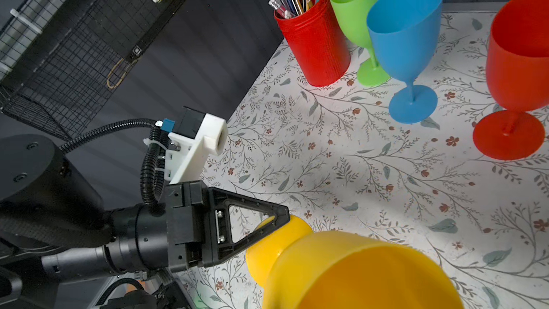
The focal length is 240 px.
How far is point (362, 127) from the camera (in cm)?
45.3
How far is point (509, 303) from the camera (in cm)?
27.2
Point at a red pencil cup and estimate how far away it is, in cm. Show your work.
Location: (313, 33)
Endpoints: (304, 12), (332, 82)
Size in pixels = sqrt((332 - 304)**2 + (82 - 12)**2) = 75 px
Real size ~ 14.4 cm
Depth = focal length * real size / size in pixels = 240 * 14.4 / 75 = 46.1 cm
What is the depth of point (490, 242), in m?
0.300
